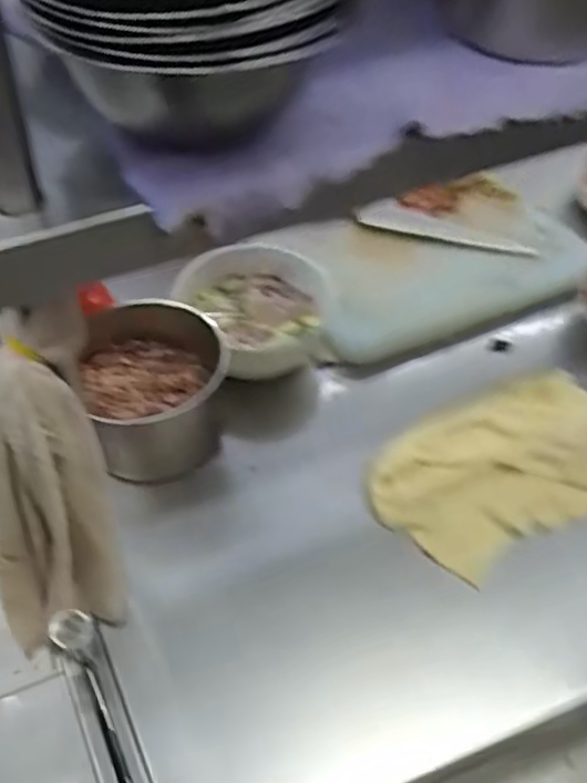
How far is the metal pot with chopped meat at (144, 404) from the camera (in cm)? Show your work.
Opposite edges: (152, 299), (152, 485)
Real span ≈ 20.5 cm
Apparent span = 485 - 299 = 186 px
Focal length ≈ 690 px
Depth = focal length × real span / apparent span = 690 × 20.5 / 186 = 76.0 cm
